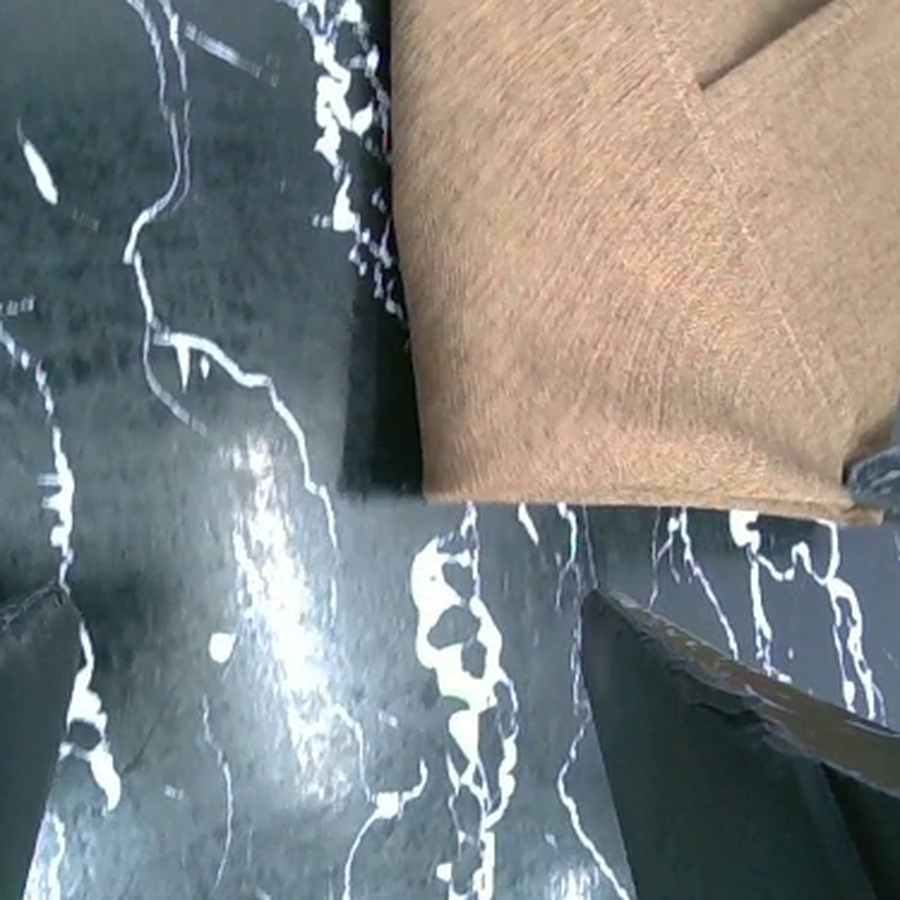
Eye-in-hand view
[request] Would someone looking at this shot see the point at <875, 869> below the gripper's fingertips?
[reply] Yes.
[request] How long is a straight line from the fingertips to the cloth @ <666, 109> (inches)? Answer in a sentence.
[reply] The gap between the jaw tips and the cloth @ <666, 109> is about 7.3 in.
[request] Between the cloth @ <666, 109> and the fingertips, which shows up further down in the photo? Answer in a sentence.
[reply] The fingertips are further down in the photo.
